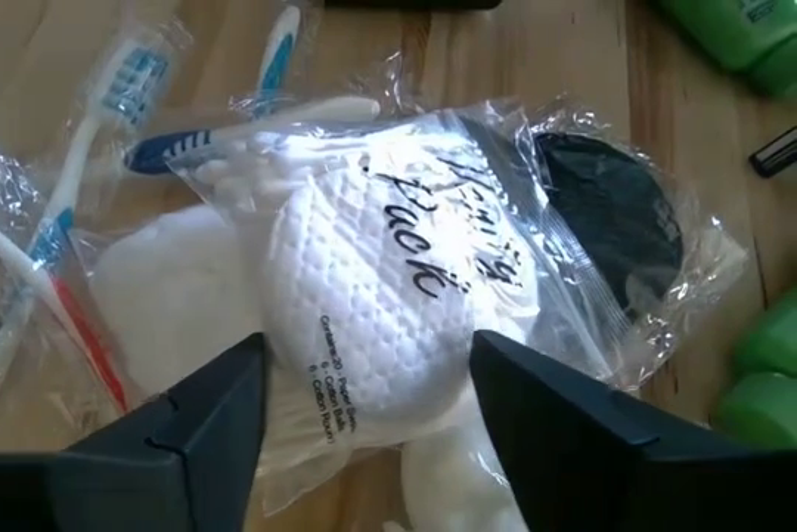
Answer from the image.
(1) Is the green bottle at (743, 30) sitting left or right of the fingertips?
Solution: Right!
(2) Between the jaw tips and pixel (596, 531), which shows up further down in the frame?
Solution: In the frame, pixel (596, 531) appears further down.
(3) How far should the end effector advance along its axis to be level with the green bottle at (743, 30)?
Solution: Around 11.4 centimeters to go.
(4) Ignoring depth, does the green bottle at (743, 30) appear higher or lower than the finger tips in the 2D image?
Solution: In the 2D image, the green bottle at (743, 30) appears higher than the finger tips.
